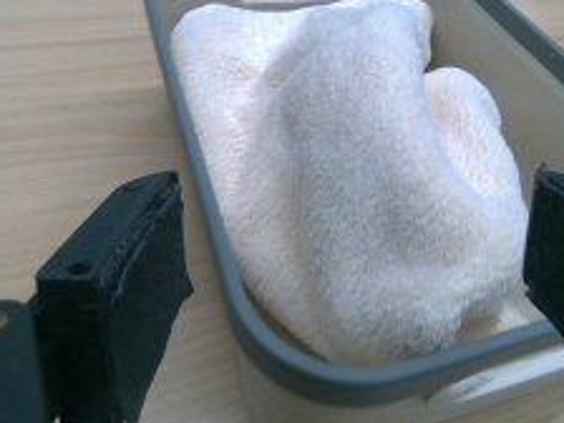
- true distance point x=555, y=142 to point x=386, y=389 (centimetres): 18.9
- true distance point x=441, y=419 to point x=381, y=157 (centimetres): 11.8
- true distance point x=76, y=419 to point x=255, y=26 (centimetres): 25.5
